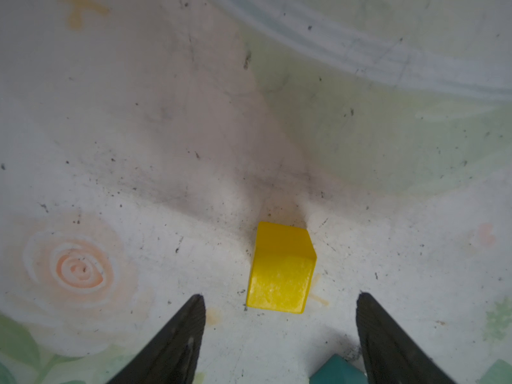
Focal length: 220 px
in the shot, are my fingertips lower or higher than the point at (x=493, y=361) higher
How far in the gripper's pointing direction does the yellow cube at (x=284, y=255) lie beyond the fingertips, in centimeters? 1.5cm
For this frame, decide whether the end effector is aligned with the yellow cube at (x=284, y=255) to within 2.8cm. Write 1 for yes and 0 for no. 1
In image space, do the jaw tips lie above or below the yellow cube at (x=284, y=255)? below
